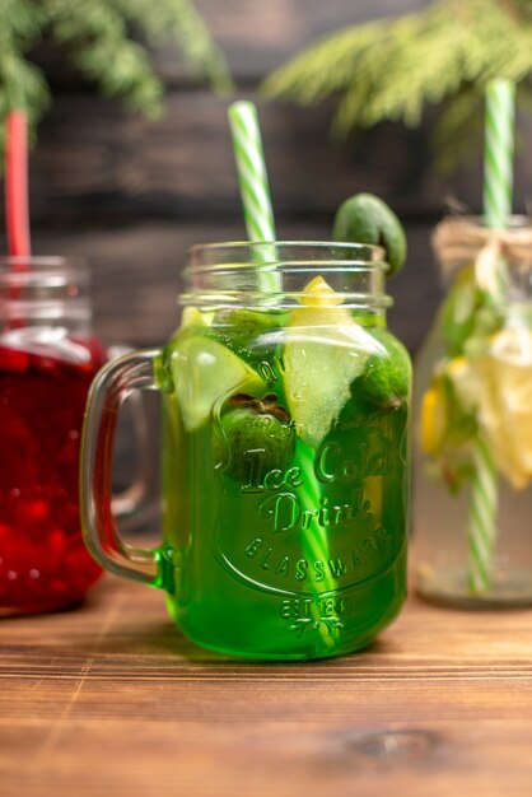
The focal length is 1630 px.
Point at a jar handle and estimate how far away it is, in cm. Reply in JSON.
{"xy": [101, 471], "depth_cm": 53.2}
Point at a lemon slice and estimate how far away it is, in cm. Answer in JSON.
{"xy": [322, 360], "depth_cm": 50.2}
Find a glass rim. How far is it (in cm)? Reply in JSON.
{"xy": [287, 246], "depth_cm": 51.0}
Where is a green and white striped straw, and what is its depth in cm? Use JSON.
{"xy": [274, 285], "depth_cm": 51.0}
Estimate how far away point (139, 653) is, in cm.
52.5
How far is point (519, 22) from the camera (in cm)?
64.0
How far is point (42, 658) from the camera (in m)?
0.519
